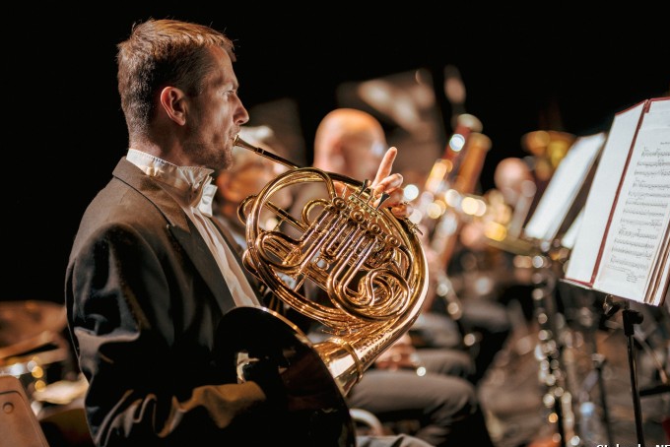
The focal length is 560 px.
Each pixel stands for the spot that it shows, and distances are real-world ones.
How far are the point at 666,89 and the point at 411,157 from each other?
2897 mm

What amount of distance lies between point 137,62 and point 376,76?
15.0 ft

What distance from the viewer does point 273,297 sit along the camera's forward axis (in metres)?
1.91

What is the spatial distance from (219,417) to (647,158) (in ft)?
4.36

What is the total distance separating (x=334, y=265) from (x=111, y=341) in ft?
2.19

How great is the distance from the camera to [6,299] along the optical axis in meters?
3.80

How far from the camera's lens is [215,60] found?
1622 mm

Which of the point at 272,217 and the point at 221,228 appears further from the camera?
the point at 272,217

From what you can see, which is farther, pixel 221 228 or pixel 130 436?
pixel 221 228

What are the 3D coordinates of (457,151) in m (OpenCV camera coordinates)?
(0.86, -0.51, 3.91)

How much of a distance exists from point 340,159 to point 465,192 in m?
1.50

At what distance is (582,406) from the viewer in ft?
10.5

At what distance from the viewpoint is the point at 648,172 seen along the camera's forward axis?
1544 millimetres

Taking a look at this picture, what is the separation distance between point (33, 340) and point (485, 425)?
9.61ft

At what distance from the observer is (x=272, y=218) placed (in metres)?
2.80

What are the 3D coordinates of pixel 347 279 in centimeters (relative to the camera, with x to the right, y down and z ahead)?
(3, 16, 157)

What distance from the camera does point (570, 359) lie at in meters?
4.28

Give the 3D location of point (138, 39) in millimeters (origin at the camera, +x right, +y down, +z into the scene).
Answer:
(-557, -521, 1594)

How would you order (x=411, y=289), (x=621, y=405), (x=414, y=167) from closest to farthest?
(x=411, y=289) < (x=621, y=405) < (x=414, y=167)

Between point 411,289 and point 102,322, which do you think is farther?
point 411,289

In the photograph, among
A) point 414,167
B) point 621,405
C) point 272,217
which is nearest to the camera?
point 272,217

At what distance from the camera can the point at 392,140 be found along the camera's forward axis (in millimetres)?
6692

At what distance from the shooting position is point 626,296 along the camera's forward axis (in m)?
1.47
